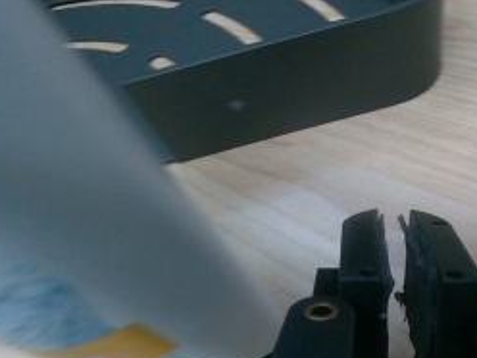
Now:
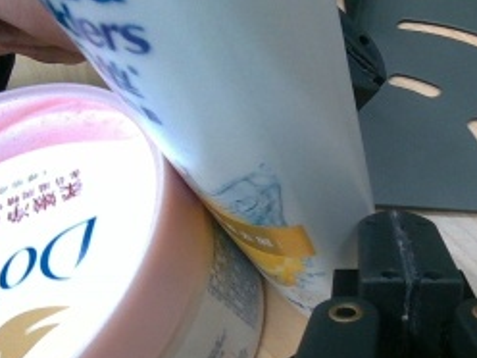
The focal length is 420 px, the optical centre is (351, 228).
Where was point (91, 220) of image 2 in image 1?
out of view
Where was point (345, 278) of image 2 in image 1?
on the gripper
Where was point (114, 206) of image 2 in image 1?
out of view
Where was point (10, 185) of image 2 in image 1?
out of view
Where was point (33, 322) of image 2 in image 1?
out of view
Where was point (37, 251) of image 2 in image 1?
out of view
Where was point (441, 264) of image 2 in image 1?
on the gripper
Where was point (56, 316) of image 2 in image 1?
out of view
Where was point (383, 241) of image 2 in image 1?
on the gripper
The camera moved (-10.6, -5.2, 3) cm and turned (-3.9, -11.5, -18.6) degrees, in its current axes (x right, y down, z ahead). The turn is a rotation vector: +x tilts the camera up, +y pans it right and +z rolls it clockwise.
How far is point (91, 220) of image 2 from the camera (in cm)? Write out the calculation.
In image 1: out of view, so can't triangulate
Depth: about 8.9 cm
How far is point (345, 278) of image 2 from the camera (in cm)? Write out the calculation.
In image 1: it moves with the camera, so can't triangulate
Depth: about 8.7 cm
